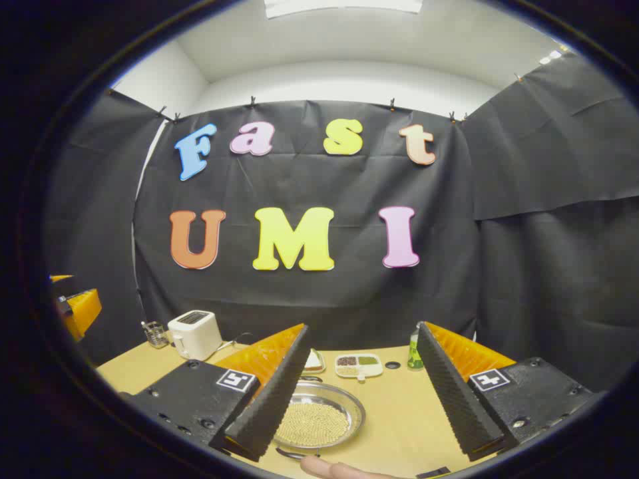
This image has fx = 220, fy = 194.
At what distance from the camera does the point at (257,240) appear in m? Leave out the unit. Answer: 0.938
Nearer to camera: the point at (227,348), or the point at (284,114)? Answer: point at (227,348)
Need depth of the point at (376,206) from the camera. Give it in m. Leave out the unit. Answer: 0.949
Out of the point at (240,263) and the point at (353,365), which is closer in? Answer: point at (353,365)
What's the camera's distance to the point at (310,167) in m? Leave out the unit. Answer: 0.993
